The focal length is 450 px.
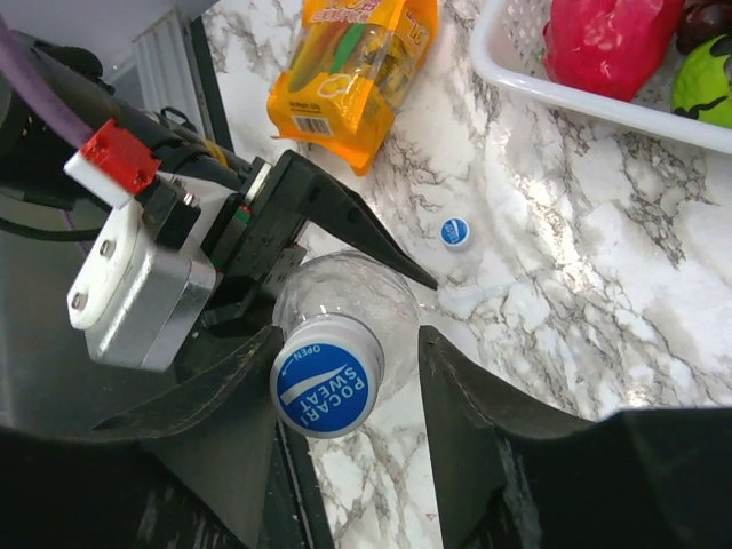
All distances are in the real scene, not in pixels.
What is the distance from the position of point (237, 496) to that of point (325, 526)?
413 mm

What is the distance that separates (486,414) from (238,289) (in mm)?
176

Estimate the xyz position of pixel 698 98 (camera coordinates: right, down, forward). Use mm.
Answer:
(225, -122, 303)

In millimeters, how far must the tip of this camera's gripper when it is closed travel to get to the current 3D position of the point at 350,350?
31

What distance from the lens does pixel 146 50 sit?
66.2 cm

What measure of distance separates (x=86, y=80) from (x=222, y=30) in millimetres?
483

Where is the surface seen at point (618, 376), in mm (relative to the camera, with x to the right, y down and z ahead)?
(203, 82, 364)

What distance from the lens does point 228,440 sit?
91 millimetres

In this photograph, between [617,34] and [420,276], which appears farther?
[617,34]

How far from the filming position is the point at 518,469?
5.2cm

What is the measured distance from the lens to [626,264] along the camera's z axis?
0.372m

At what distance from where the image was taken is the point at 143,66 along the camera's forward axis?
2.166 ft

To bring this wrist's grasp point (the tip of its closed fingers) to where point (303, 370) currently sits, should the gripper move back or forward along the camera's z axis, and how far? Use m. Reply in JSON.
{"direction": "back", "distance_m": 0.030}

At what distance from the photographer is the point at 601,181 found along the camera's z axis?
0.387 meters

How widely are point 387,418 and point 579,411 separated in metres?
0.174

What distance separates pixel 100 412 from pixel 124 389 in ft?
0.181

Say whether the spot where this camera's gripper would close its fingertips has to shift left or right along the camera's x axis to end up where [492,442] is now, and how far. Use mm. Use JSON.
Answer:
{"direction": "right", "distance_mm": 23}

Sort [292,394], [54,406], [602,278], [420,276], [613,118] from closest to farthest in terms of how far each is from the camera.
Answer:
[292,394], [420,276], [613,118], [602,278], [54,406]

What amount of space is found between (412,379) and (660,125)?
0.935 ft

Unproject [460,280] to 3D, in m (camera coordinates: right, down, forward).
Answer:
(0.087, 0.004, 0.427)

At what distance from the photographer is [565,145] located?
1.323 feet

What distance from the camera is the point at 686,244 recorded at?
355 millimetres

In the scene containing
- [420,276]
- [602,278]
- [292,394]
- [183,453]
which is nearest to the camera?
[183,453]

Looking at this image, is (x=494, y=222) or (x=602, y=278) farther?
(x=494, y=222)

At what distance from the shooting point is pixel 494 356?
1.330ft

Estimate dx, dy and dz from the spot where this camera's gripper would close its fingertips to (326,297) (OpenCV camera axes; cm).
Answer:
(-0.9, -1.2, 0.7)

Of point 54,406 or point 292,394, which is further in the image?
point 54,406
